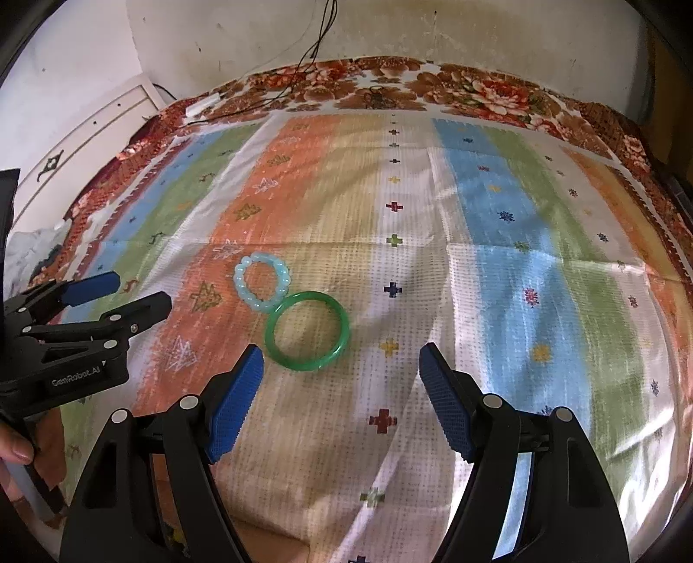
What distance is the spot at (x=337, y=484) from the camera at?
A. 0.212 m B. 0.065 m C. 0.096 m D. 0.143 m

D

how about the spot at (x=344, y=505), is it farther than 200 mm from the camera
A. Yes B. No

B

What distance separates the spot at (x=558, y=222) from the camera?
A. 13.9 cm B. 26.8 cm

B

